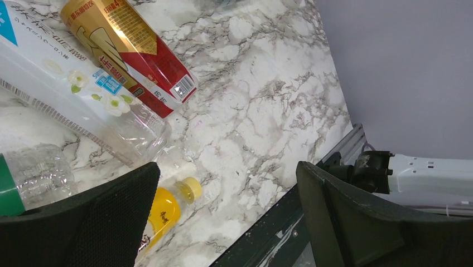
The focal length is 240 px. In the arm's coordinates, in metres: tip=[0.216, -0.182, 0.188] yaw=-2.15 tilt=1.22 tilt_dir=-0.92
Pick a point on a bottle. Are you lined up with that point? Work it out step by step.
Bottle: at (37, 177)
Where the gripper would land if it went straight down: (126, 177)
Error right in the image: about -0.084 m
Error up in the image: about -0.005 m
Image right, in the arm's axes = (cos(yaw), sin(yaw)) = (cos(-2.15), sin(-2.15)) = (-0.547, -0.837)
Image up, in the arm's axes = (-sin(yaw), cos(yaw)) = (0.837, -0.547)
Move = error right * image right + error up * image up = -0.084 * (-0.547, -0.837) + (-0.005) * (0.837, -0.547) = (0.042, 0.073) m
New position = tip + move = (0.216, -0.182) + (0.042, 0.073) = (0.258, -0.109) m
Length of the move = sqrt(0.042^2 + 0.073^2) = 0.084 m
Lined up (within 0.02 m)? 0.084 >= 0.02, so no
